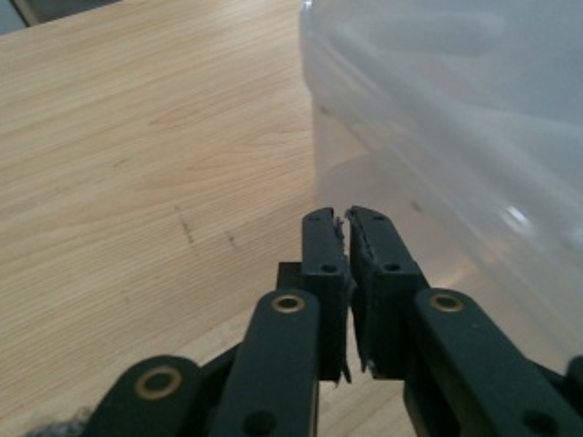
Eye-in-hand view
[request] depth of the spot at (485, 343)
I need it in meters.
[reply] 0.061
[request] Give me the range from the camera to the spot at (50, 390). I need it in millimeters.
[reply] 188
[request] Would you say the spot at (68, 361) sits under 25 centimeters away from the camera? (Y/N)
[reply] Y
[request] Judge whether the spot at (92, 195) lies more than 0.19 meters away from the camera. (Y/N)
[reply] Y
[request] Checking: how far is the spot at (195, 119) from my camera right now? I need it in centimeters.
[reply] 28.7
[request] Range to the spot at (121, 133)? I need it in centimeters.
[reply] 28.2
